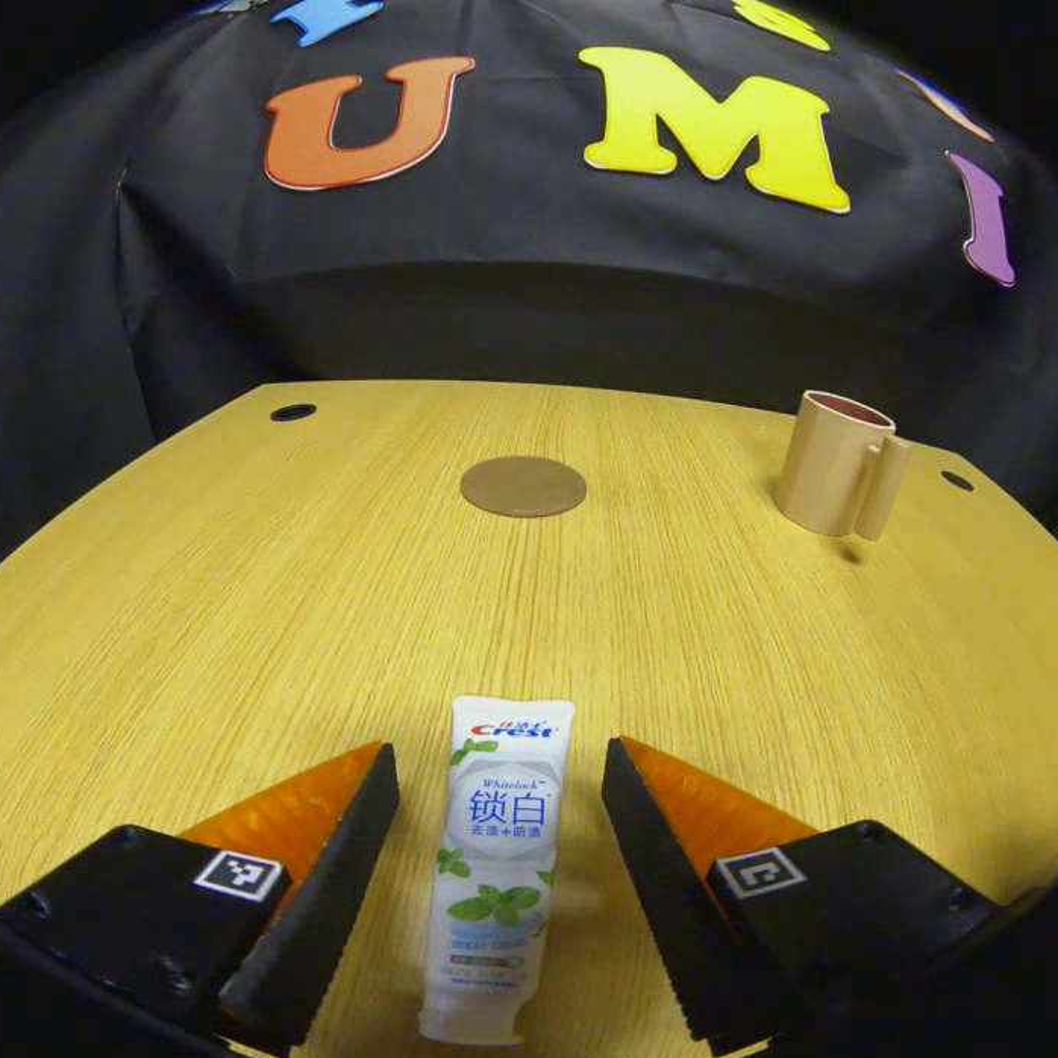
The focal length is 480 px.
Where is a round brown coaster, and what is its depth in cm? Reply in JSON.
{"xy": [523, 487], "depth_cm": 36.1}
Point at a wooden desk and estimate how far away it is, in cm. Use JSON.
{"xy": [226, 608], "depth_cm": 23.9}
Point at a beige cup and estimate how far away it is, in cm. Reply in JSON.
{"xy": [838, 464], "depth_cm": 27.0}
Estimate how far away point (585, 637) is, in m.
0.235
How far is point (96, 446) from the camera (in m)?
0.534
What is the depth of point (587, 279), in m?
0.469
